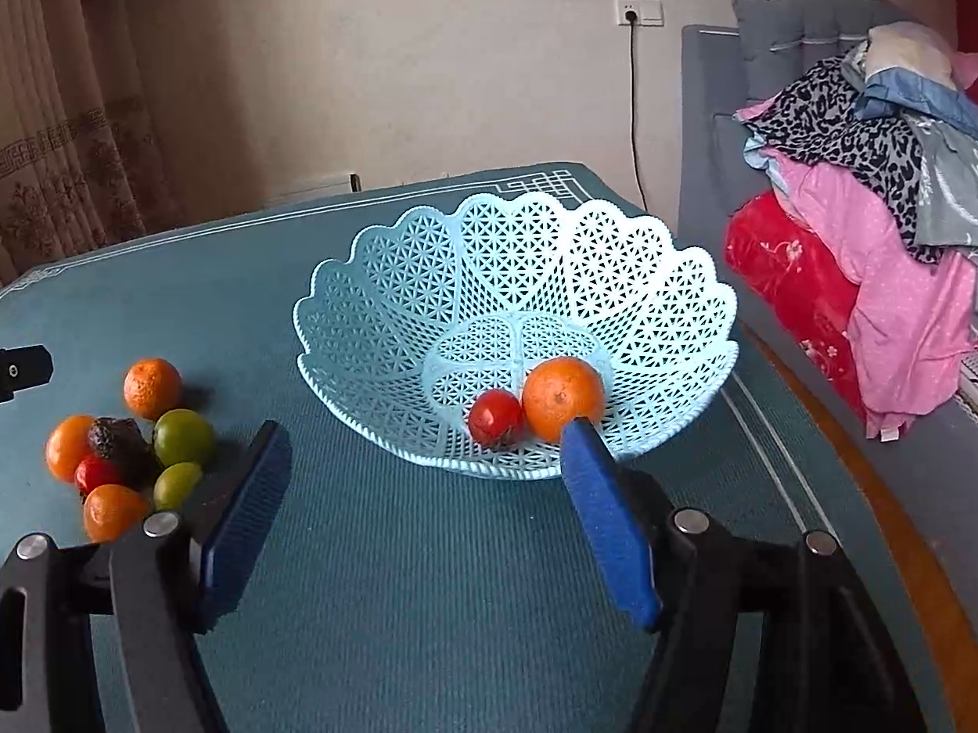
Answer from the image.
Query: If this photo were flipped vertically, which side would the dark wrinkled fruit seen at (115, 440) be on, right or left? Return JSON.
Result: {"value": "left"}
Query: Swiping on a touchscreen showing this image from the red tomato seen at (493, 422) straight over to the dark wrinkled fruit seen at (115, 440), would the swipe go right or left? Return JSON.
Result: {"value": "left"}
